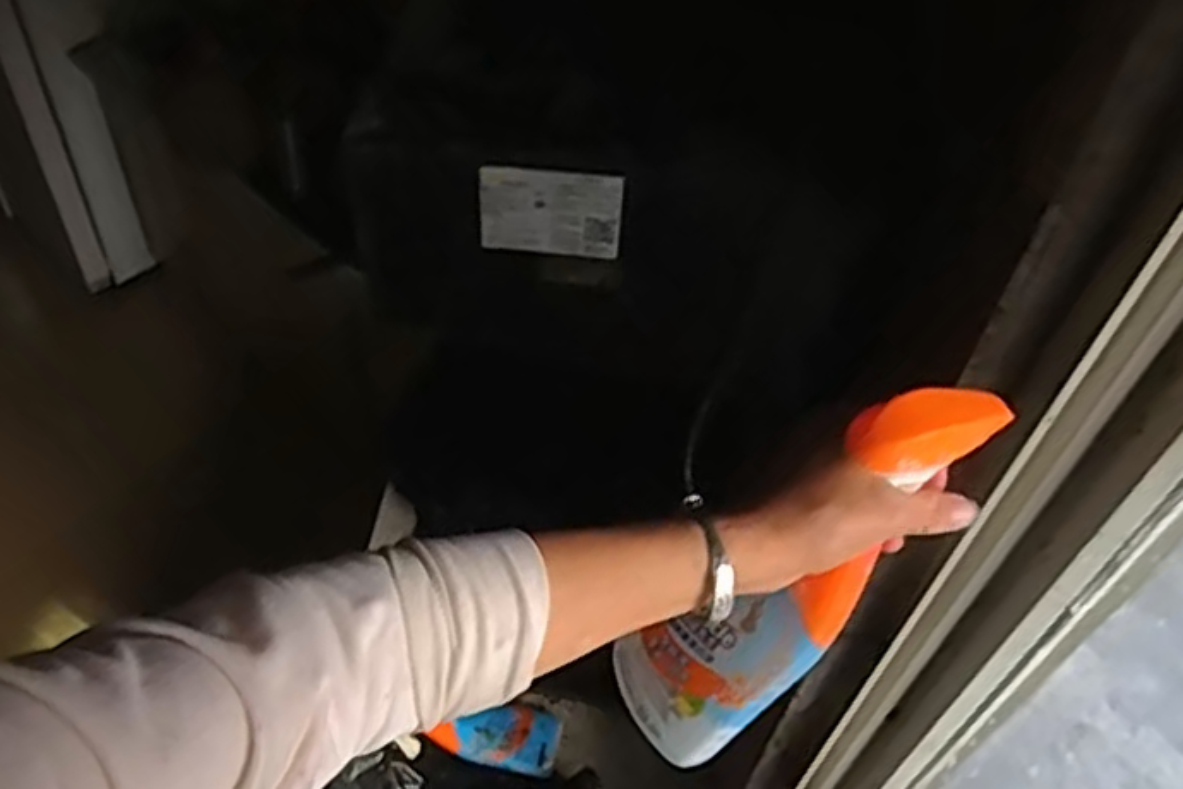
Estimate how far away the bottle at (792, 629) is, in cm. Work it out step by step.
Edges: (638, 729), (992, 393)
Physical size ≈ 25.5 cm
Size in pixels = √((992 − 638)² + (729 − 393)²) = 488 px
Focal length ≈ 1010 px
Distance = focal length × physical size / size in pixels = 1010 × 25.5 / 488 = 52.8 cm
